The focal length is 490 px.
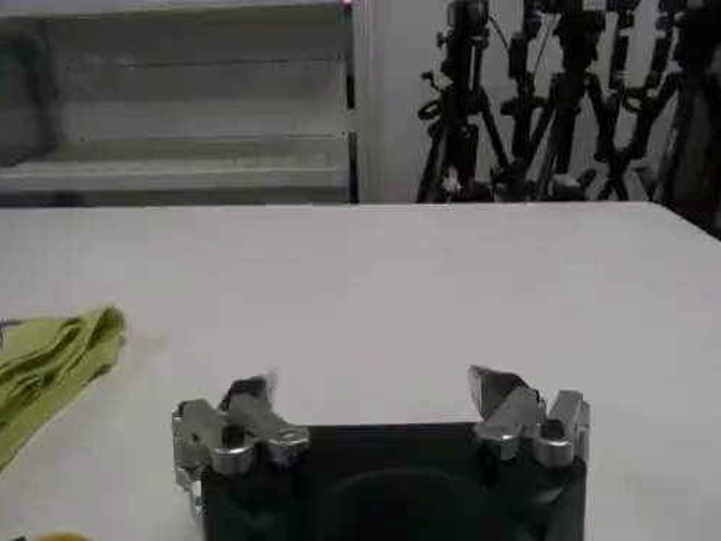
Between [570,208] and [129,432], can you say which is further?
[570,208]

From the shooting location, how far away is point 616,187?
1233 millimetres

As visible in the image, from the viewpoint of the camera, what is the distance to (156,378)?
32.4cm

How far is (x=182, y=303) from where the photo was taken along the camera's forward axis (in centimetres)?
41.9

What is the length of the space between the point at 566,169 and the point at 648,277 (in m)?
0.856

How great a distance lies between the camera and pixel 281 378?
12.58 inches

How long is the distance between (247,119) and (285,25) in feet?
0.894

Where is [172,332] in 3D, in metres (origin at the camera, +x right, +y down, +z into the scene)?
(-0.145, 0.048, 0.376)

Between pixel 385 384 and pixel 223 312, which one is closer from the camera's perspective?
pixel 385 384

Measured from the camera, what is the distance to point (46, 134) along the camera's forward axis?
1410 millimetres

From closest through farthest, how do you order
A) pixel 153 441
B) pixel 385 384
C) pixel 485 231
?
pixel 153 441
pixel 385 384
pixel 485 231

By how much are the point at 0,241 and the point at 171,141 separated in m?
0.896

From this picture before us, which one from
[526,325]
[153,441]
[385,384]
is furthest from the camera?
[526,325]

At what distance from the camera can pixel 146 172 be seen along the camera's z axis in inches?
44.47

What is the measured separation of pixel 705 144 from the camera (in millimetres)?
1136

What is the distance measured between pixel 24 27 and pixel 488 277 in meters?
1.499

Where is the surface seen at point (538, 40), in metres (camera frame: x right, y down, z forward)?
(0.421, -0.544, 1.152)

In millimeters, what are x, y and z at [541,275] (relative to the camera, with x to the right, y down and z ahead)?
(166, 5, 444)

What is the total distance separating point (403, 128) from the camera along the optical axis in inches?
57.47

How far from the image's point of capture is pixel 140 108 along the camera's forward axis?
1414 mm

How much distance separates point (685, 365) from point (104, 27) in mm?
1545

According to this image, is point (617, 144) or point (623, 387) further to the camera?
point (617, 144)

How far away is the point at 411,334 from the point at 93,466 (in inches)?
8.57
